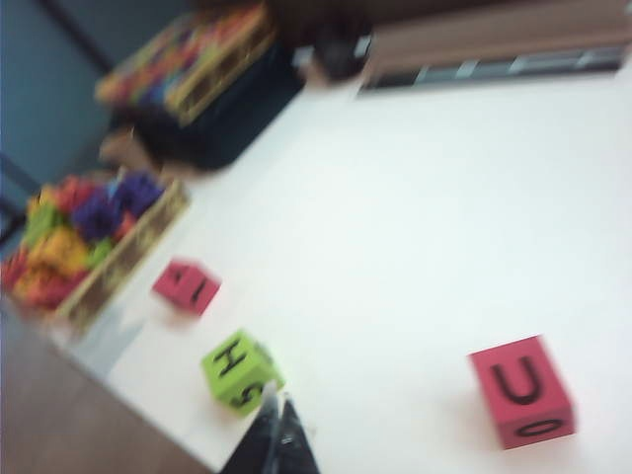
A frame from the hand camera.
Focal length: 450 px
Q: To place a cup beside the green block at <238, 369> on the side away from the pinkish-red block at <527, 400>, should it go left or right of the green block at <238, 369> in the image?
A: Left
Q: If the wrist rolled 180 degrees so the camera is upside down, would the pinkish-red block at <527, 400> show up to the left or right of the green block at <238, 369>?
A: Left
